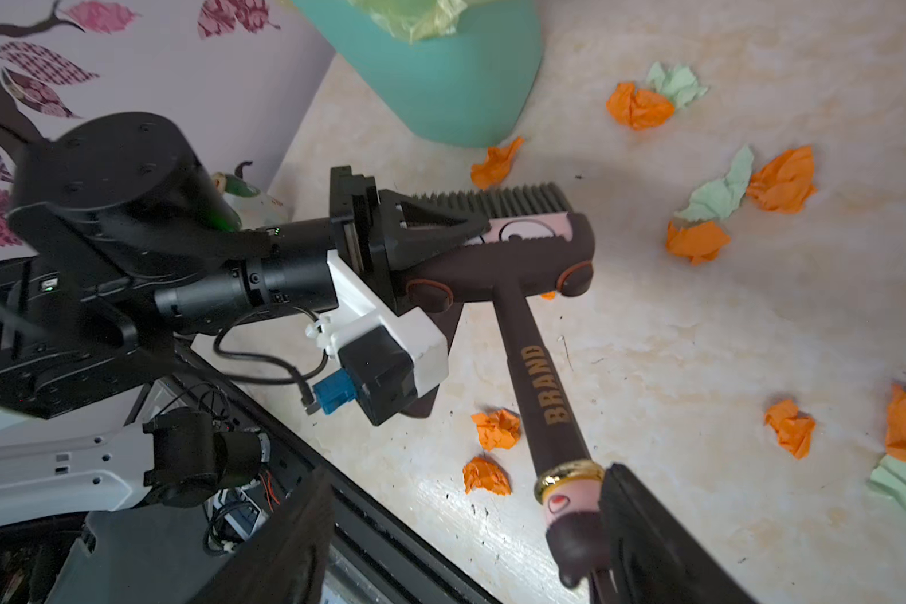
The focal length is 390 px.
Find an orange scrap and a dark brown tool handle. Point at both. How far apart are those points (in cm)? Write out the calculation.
Orange scrap: at (483, 475), depth: about 38.5 cm
Dark brown tool handle: at (579, 549), depth: about 13.1 cm
Offset across the image: about 10.6 cm
Depth offset = 38.5 - 13.1 = 25.4 cm
Distance = sqrt(offset across the image^2 + depth offset^2) = sqrt(10.6^2 + 25.4^2) = 27.5 cm
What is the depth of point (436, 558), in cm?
39.3
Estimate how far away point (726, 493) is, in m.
0.316
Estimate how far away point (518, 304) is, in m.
0.222
